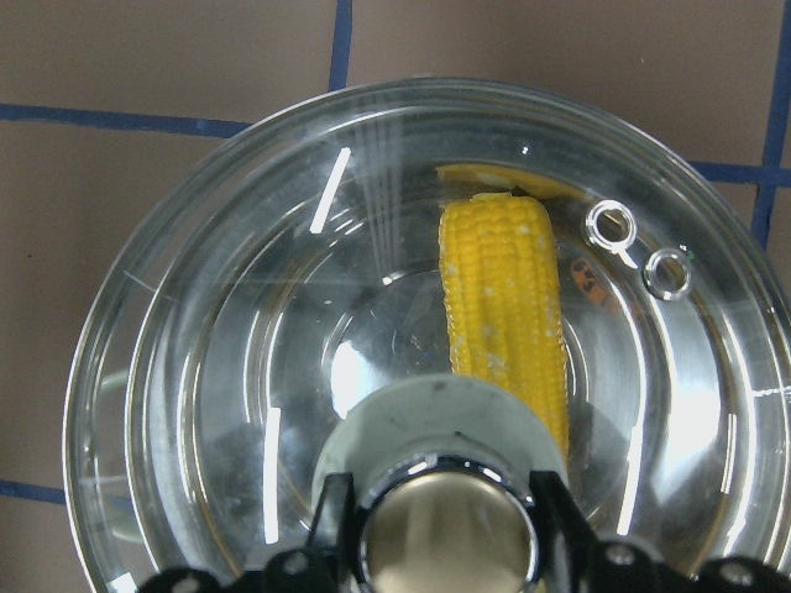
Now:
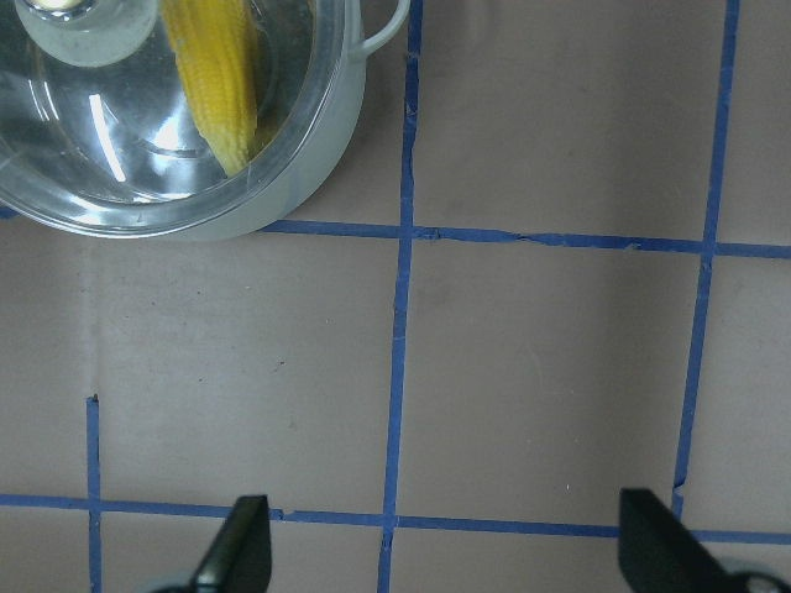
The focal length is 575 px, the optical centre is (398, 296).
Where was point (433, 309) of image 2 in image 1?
out of view
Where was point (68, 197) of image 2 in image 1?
out of view
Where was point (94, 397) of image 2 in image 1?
out of view
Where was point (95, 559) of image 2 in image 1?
out of view
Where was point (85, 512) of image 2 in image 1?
out of view
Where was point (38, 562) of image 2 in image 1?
out of view
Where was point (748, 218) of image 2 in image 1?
out of view
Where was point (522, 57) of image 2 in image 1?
out of view
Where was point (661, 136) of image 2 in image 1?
out of view
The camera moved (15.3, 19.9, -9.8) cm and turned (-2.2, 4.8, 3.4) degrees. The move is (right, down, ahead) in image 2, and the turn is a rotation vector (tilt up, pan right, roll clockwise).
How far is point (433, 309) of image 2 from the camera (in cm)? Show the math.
In image 1: out of view, so can't triangulate
Depth by eye: about 45.7 cm
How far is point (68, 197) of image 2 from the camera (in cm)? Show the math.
In image 1: out of view, so can't triangulate
Depth by eye: about 32.8 cm
